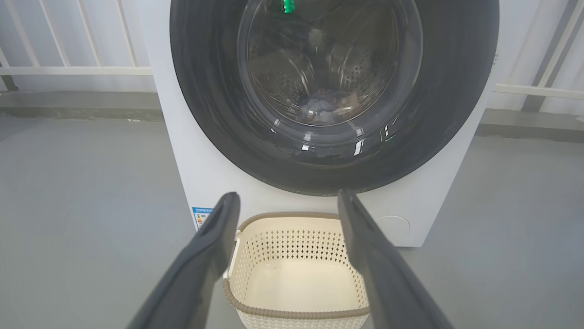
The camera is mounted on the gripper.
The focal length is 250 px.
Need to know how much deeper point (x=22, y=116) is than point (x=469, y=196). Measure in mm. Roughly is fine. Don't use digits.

Three hundred nine millimetres.

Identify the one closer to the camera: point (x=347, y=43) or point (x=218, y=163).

Point (x=347, y=43).

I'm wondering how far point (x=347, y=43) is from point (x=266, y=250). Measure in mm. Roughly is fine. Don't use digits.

Four hundred seventy-two millimetres.

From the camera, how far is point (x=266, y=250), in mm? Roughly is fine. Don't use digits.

Six hundred millimetres.

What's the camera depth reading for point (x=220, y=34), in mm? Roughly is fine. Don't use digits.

Three hundred seventy-five millimetres.

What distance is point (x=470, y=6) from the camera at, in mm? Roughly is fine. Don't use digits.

Three hundred seven millimetres.

